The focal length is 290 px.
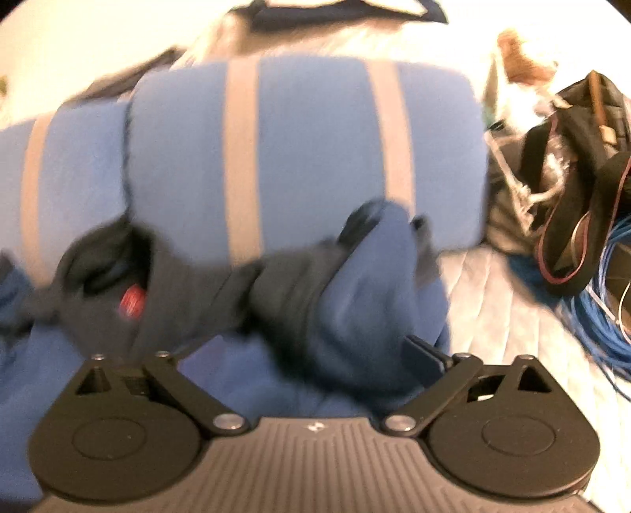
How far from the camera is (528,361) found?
0.238 feet

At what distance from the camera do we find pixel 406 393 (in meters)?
0.18

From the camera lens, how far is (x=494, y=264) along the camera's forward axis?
1.309 ft

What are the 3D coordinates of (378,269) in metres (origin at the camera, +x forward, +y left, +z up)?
(0.214, -0.048, -0.003)

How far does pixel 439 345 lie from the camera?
0.739ft

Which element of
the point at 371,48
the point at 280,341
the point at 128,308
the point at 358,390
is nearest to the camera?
the point at 358,390

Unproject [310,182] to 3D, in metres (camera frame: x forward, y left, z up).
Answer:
(0.388, 0.002, 0.113)

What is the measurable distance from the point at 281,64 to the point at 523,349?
0.49 m

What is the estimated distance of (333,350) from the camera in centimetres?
20.2

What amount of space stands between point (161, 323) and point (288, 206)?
0.755ft

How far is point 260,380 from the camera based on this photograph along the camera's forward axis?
0.21m

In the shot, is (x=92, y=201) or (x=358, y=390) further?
(x=92, y=201)

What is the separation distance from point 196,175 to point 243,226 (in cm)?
9.9

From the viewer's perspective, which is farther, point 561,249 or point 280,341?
point 561,249

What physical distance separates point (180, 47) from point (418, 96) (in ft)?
1.45

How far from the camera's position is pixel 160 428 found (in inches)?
1.90

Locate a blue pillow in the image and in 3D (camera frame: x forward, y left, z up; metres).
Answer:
[308, 150], at (0.376, 0.006, 0.156)

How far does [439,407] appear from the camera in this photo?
6.0 cm
